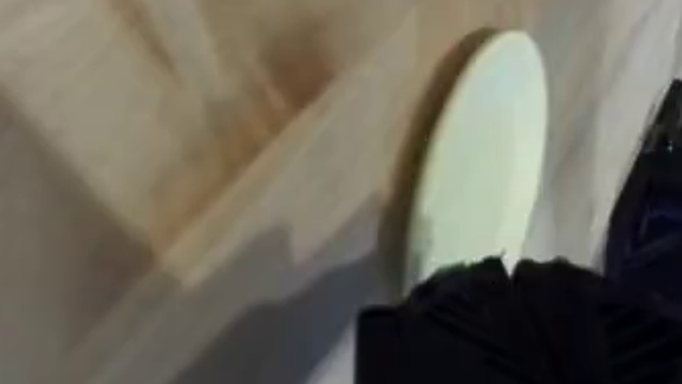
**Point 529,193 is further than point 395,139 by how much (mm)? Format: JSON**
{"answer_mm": 97}

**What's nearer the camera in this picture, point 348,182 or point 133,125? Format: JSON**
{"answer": "point 133,125"}

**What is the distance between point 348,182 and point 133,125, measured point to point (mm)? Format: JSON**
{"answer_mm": 74}

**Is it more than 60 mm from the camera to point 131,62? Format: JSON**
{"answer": true}

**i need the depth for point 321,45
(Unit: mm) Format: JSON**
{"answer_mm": 159}

